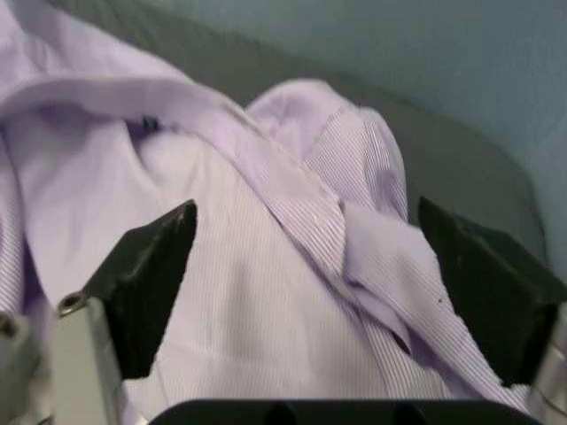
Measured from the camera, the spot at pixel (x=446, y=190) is 34.0cm away.
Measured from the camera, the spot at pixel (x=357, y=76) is 46.0cm away.
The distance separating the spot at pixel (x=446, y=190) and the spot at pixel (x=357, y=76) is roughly 20.2cm.
